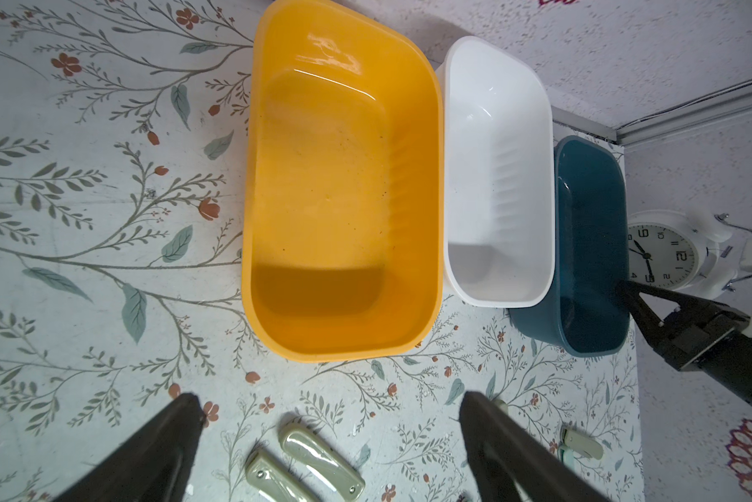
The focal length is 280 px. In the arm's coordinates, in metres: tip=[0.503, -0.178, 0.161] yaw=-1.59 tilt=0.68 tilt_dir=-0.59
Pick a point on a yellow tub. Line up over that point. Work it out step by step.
Yellow tub: pixel (344, 225)
Spot straight below the gripper: (281, 347)
Gap right in the image ~ 0.069 m
Gap up in the image ~ 0.085 m
Image right, in the arm's axes = (cos(yaw), sin(yaw)) = (cos(-1.59), sin(-1.59)) = (-0.019, -1.000)
Image up, in the arm's axes = (-sin(yaw), cos(yaw)) = (1.000, -0.019)
Move = gap right * image right + gap up * image up = 0.069 * (-0.019, -1.000) + 0.085 * (1.000, -0.019) = (0.084, -0.071) m
Target = tip + move = (0.503, -0.178) + (0.084, -0.071) = (0.587, -0.249) m
Distance to move = sqrt(0.084**2 + (-0.071)**2) = 0.110 m
Lined up before moving (within 0.02 m)? 0.110 >= 0.02, so no
